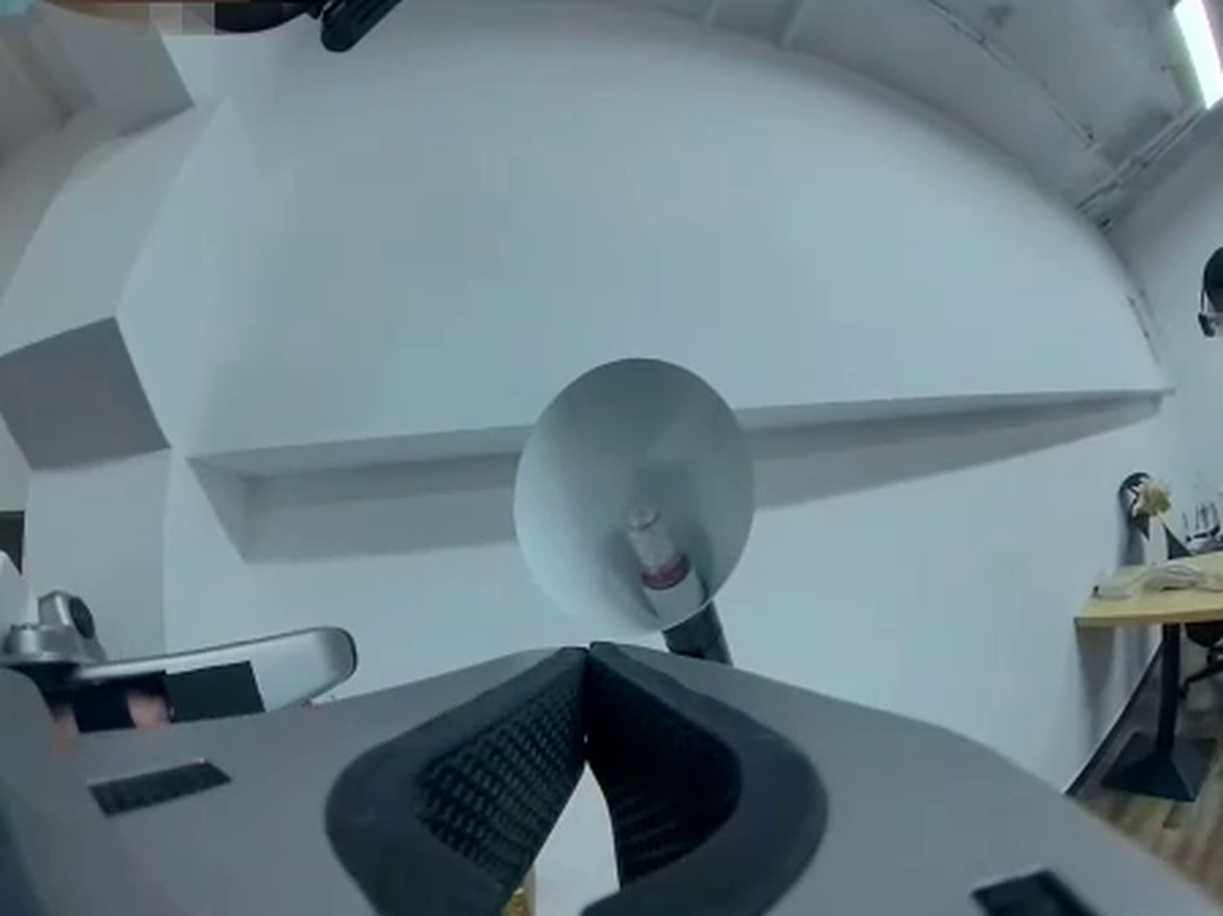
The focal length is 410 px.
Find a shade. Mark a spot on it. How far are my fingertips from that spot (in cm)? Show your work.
Where the fingertips would meet: pixel (570, 633), depth: about 10.7 cm
Shade: pixel (634, 471), depth: about 26.5 cm
Forward = object depth - fingertip depth = 26.5 - 10.7 = 15.8 cm
Right of the fingertips: about 3.2 cm
Down from the fingertips: about -3.2 cm
Distance = sqrt(forward^2 + right^2 + down^2) = sqrt(15.8^2 + 3.2^2 + (-3.2)^2) = 16.4 cm
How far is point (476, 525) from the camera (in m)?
0.661
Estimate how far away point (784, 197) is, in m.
0.826
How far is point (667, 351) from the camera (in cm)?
63.3
